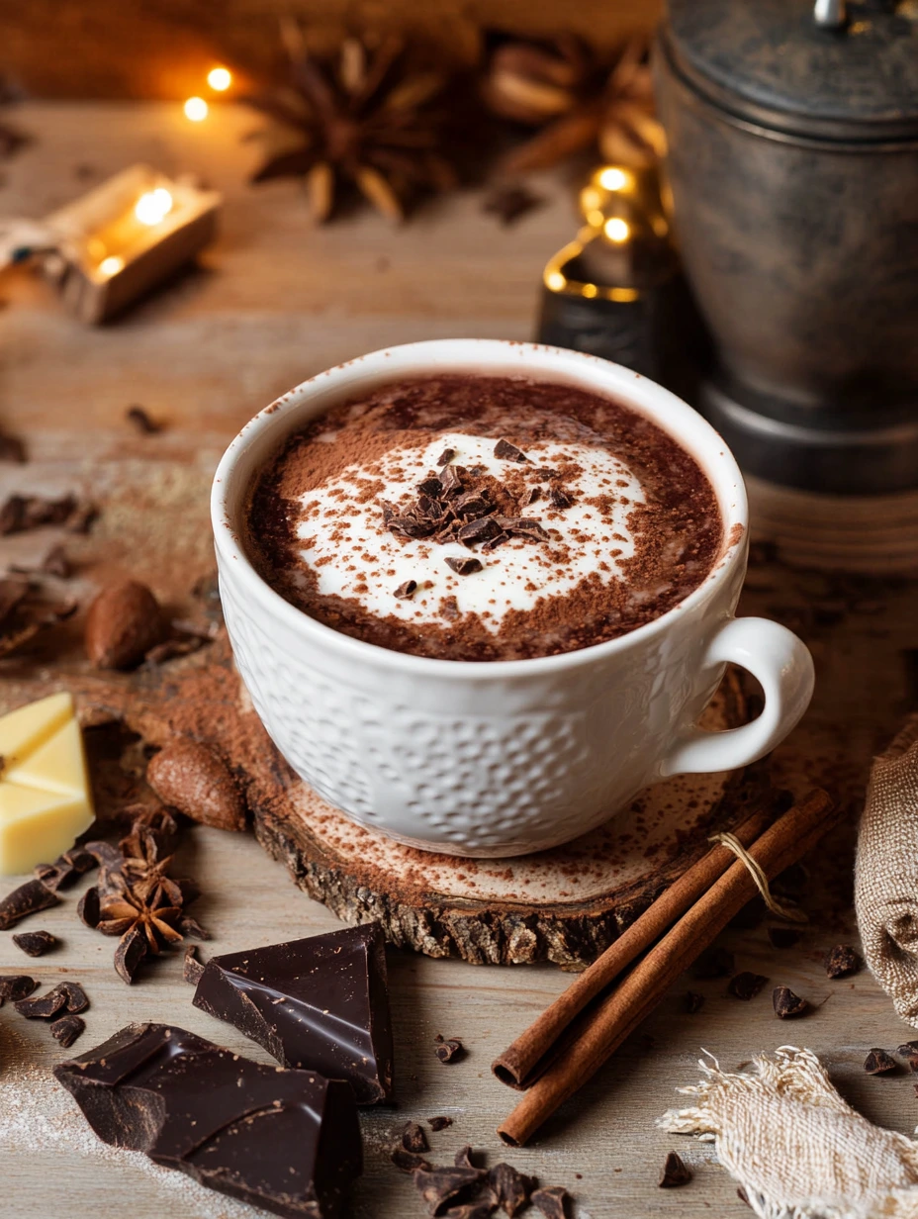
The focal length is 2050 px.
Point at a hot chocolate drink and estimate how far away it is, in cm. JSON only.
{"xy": [482, 516], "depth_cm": 36.9}
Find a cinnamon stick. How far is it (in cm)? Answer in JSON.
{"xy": [666, 967], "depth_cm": 37.8}
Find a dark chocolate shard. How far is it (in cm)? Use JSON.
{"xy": [311, 1006], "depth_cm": 36.6}
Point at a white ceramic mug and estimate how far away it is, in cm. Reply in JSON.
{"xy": [499, 709], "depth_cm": 34.8}
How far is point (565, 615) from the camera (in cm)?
36.0
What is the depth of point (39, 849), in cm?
40.8
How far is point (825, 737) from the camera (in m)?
0.43
